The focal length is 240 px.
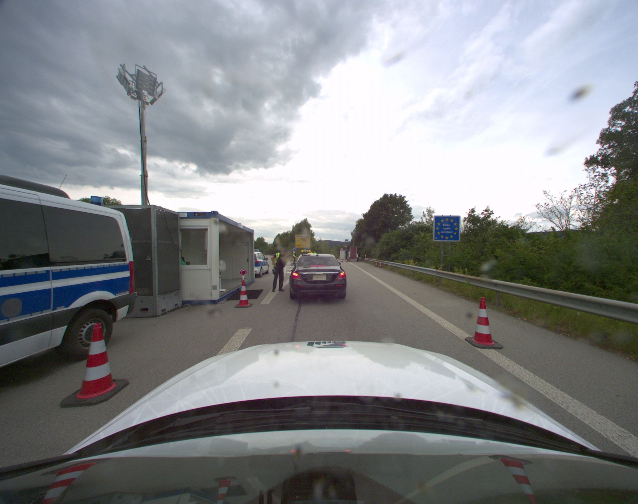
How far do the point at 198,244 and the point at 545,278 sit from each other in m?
14.2

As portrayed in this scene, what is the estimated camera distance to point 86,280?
137 inches

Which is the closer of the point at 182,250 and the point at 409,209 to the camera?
the point at 182,250

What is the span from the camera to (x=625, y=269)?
6.03m

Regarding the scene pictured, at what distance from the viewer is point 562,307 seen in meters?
5.04

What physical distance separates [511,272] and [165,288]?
39.6 ft

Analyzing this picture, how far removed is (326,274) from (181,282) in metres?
4.32

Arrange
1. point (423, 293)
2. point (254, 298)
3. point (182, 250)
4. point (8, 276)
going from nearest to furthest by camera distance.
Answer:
point (8, 276)
point (182, 250)
point (254, 298)
point (423, 293)

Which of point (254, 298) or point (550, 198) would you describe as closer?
point (254, 298)

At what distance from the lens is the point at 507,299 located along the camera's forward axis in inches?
257

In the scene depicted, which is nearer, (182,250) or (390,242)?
(182,250)

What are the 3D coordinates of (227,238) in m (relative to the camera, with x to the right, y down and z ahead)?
(-5.25, -0.65, 13.04)

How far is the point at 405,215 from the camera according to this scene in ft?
137

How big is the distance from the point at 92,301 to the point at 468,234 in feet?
55.9

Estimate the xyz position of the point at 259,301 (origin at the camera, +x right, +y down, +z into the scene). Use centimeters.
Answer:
(-200, 156, 741)

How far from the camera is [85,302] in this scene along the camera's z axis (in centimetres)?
342

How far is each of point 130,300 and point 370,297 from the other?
634 cm

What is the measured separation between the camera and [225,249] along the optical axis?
13.0 m

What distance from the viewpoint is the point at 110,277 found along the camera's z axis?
3.88 meters

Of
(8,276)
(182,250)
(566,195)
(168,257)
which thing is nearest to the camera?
(8,276)

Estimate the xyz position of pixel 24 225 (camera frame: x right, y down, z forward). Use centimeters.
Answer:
(-481, -40, 384)

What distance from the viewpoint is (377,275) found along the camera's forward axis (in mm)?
15581

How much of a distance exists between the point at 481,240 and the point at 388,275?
5.67 metres
